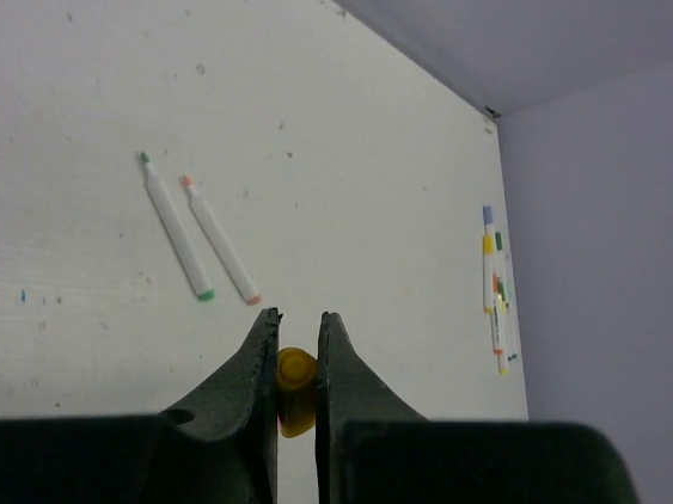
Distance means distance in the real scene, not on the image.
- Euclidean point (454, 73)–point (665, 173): 14.3 inches
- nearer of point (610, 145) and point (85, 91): Point (85, 91)
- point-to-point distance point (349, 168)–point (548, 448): 18.8 inches
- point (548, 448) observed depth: 1.3 inches
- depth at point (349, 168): 19.6 inches
